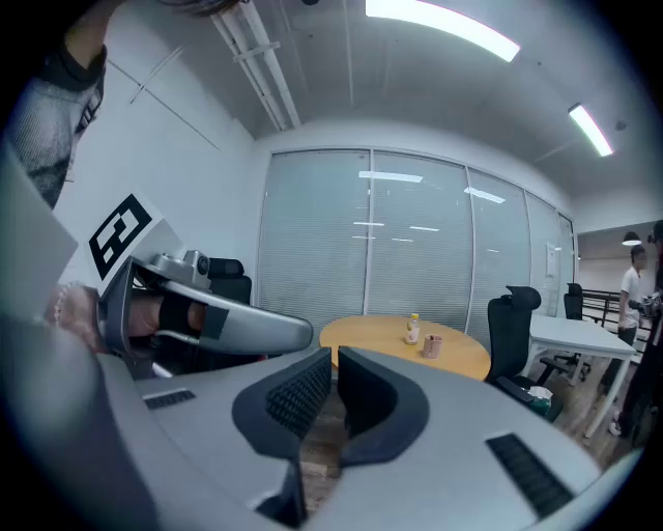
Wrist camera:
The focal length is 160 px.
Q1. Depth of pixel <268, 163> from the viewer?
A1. 1530 mm.

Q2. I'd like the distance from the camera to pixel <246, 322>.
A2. 89 mm.

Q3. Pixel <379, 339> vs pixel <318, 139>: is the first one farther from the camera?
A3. No.

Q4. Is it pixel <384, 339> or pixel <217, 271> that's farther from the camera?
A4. Pixel <217, 271>.

